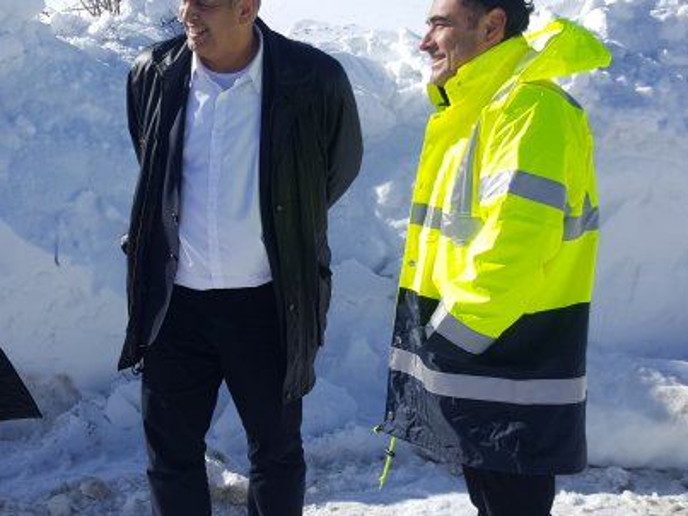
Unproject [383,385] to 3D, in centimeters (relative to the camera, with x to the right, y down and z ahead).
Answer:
(19, 62, 508)

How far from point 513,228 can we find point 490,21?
1.90 feet

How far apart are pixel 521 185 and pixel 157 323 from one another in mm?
1233

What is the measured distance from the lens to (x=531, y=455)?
8.13ft

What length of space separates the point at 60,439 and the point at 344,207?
6.82 feet

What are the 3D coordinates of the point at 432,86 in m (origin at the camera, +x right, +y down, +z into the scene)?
(0.23, -0.45, 2.68)

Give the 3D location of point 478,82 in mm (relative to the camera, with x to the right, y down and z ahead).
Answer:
(327, -427, 2532)

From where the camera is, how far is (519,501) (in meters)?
2.58

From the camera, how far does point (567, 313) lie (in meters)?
2.50

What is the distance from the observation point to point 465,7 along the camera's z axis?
2556mm

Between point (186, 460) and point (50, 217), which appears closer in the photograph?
point (186, 460)

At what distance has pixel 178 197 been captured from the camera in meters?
2.99

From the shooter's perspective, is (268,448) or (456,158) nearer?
(456,158)

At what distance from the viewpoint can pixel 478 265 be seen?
235cm

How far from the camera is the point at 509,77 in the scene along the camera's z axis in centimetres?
249

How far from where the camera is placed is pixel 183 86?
3008 mm

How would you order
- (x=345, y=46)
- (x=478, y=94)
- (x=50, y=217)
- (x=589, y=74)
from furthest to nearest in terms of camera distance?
(x=345, y=46), (x=589, y=74), (x=50, y=217), (x=478, y=94)

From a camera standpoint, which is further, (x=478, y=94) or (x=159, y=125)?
(x=159, y=125)

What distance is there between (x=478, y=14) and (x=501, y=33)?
0.25 ft

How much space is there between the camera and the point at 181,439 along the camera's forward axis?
3.15m

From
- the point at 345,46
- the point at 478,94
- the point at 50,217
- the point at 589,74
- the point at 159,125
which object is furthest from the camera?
the point at 345,46

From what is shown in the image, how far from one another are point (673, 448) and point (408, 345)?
2222 millimetres

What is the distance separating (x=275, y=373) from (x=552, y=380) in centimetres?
91
